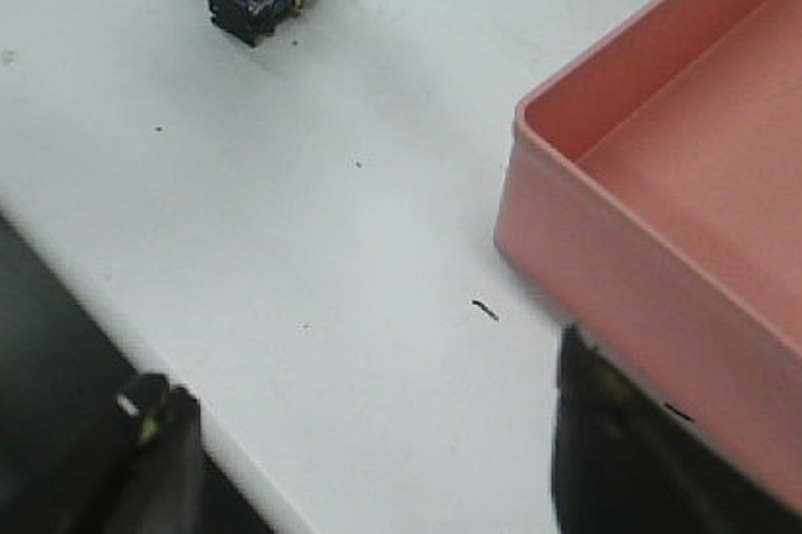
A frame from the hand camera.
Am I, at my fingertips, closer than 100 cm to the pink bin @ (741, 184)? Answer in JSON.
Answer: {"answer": true}
